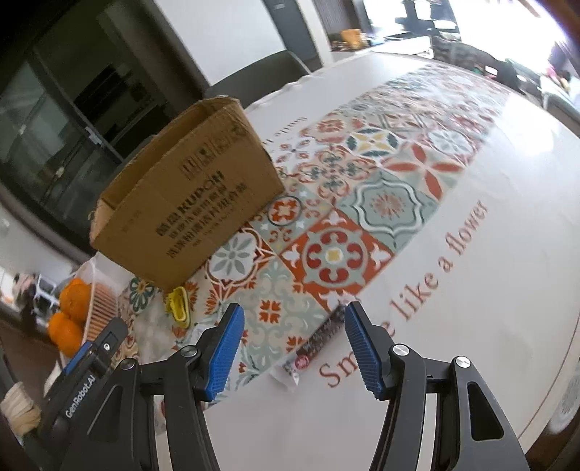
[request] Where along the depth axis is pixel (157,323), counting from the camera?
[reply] Somewhere near 0.282 meters.
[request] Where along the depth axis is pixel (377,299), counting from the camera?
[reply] Somewhere near 0.201 meters.
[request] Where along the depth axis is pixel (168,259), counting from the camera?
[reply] Somewhere near 0.254 meters.
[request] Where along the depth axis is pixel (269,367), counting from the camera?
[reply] Somewhere near 0.204 meters.
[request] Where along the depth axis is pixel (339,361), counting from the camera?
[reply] Somewhere near 0.186 meters.
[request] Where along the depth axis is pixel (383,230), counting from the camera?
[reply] Somewhere near 0.234 meters.
